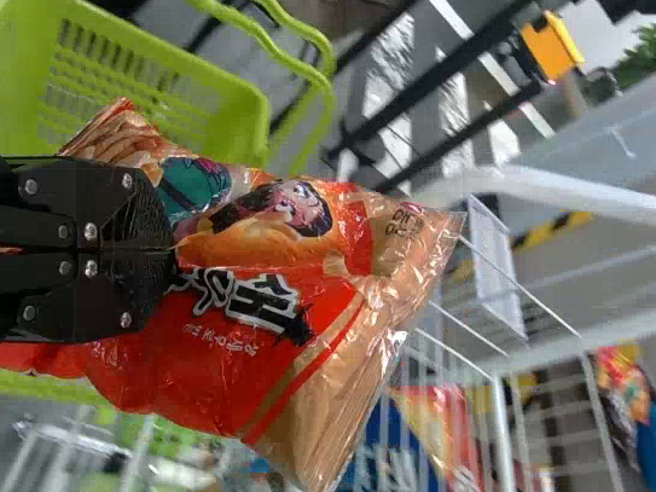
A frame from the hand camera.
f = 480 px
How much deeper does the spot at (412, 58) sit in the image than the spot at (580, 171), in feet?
4.6 ft
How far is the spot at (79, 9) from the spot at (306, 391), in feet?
1.6 ft
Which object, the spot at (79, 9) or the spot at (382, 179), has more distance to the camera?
the spot at (382, 179)
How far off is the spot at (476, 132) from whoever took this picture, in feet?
6.4 ft
